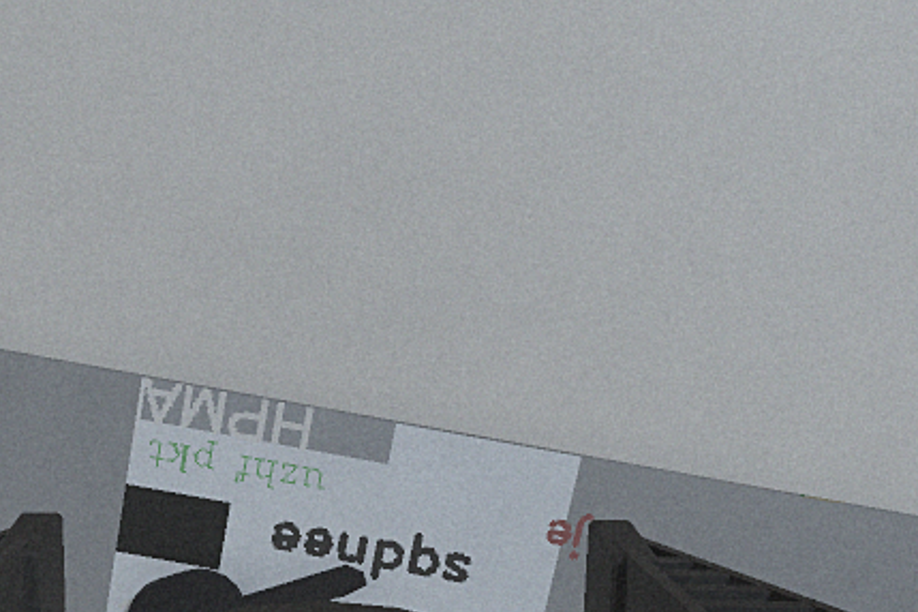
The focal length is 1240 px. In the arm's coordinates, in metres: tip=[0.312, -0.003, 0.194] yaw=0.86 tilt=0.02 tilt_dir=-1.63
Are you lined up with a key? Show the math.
Key: pixel (225, 593)
Where the gripper would land: (335, 380)
Error right in the image ≈ -0.023 m
Error up in the image ≈ -0.048 m
Image right, in the arm's axes = (cos(yaw), sin(yaw)) = (cos(0.86), sin(0.86)) = (0.652, 0.758)
Image up, in the arm's axes = (-sin(yaw), cos(yaw)) = (-0.758, 0.652)
Move = error right × image right + error up × image up = -0.023 × (0.652, 0.758) + (-0.048) × (-0.758, 0.652) = (0.021, -0.049) m
Target = tip + move = (0.312, -0.003) + (0.021, -0.049) = (0.333, -0.052) m
Length of the move = √(0.021² + (-0.049)²) = 0.053 m
Lined up (within 0.02 m)? 0.053 ≥ 0.02, so no
